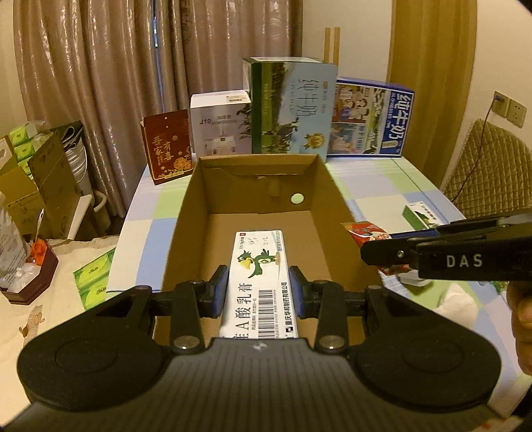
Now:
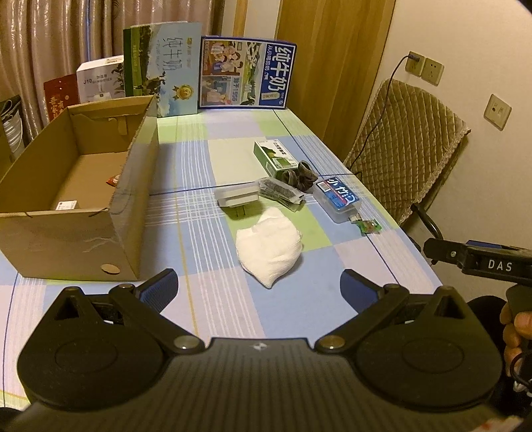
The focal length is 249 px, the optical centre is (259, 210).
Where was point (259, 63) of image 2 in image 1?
[383, 111]
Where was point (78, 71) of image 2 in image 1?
[191, 108]
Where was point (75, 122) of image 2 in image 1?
[208, 176]
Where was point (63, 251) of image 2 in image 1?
hidden
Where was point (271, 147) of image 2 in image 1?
[422, 211]
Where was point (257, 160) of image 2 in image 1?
[408, 223]
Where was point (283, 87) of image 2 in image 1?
[402, 135]
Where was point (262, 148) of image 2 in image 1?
[415, 213]
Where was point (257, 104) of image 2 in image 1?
[377, 152]
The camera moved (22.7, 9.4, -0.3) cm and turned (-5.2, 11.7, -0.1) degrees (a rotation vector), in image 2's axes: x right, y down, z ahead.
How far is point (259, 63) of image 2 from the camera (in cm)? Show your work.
Same point in image 1: (383, 111)
Lens distortion: too large to triangulate
Depth by eye ≈ 63.9 cm
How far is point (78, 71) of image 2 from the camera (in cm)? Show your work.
Same point in image 1: (191, 108)
Lens distortion: too large to triangulate
Depth by eye ≈ 43.2 cm
